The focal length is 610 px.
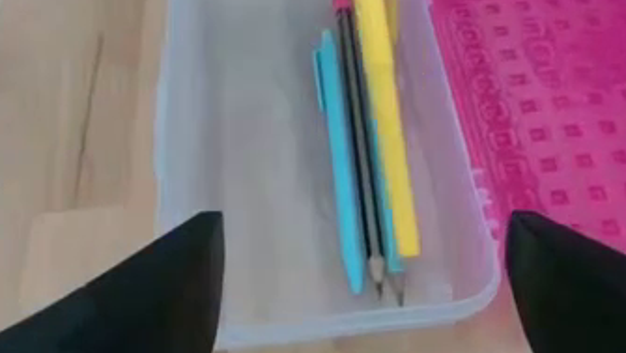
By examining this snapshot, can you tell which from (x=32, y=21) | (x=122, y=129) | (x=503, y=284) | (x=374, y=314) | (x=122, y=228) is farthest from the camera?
(x=32, y=21)

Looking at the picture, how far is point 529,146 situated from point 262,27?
15.8cm

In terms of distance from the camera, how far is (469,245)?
0.248 meters

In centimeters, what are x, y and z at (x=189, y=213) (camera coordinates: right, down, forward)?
(-5.6, 1.7, 27.7)

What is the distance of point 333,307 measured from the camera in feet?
0.849

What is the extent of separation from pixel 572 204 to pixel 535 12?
118mm

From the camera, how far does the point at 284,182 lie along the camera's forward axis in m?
0.291

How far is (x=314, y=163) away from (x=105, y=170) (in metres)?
0.104

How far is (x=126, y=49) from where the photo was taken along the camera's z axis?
338 millimetres

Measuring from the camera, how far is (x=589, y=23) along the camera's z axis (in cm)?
32.3

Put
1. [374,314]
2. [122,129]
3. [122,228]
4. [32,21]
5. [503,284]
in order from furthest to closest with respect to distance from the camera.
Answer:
[32,21] > [122,129] > [122,228] > [503,284] > [374,314]

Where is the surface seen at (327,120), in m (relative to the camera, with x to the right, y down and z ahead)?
(0.007, -0.028, 0.303)

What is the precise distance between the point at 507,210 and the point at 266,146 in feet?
0.384

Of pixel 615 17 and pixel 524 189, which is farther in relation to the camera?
pixel 615 17

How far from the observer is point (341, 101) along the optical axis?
1.000 ft

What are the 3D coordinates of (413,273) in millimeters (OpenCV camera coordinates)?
(43, 41, 261)

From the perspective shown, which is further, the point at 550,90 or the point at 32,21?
the point at 32,21

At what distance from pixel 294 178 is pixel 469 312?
107mm

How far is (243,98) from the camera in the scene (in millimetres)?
317

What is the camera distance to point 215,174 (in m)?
0.295

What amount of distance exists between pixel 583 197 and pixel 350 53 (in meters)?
0.131

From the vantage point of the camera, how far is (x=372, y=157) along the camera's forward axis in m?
0.282

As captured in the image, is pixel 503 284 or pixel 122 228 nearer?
pixel 503 284
